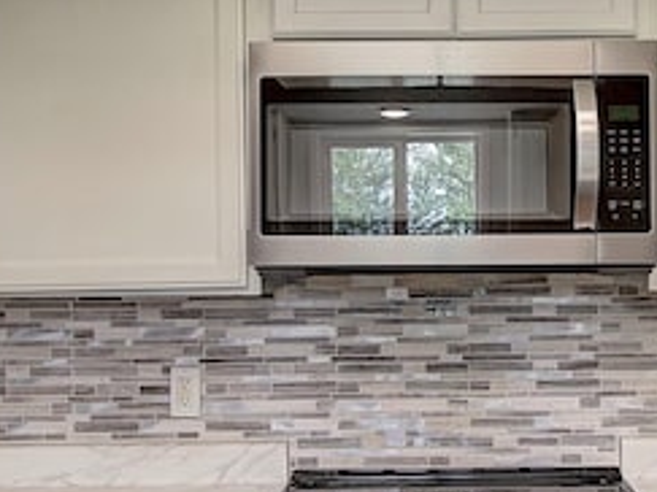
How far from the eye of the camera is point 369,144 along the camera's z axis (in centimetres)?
174

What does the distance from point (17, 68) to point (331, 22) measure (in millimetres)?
599

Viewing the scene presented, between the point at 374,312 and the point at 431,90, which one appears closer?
the point at 431,90

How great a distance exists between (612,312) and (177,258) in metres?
0.93

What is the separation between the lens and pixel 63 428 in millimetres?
2161

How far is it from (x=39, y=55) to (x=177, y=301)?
0.58 metres

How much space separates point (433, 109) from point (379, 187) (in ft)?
0.57

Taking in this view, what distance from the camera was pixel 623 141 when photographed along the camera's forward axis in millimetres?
1701

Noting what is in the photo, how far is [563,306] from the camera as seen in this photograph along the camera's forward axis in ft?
6.72

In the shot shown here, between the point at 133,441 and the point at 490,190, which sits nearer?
the point at 490,190

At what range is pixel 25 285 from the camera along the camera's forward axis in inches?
73.8

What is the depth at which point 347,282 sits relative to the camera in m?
2.10

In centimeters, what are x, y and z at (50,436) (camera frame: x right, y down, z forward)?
(-60, 41, 216)

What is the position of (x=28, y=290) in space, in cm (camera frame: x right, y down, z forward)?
(-56, 8, 187)

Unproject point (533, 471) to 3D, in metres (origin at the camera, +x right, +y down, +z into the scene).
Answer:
(0.45, 0.49, 2.03)

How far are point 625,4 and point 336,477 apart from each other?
115 cm

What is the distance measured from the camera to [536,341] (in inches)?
80.7

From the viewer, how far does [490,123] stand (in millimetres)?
1721

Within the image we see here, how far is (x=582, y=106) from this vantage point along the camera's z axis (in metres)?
1.69

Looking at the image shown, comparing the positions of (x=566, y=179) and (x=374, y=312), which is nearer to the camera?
(x=566, y=179)

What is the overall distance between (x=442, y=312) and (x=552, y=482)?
1.43 ft
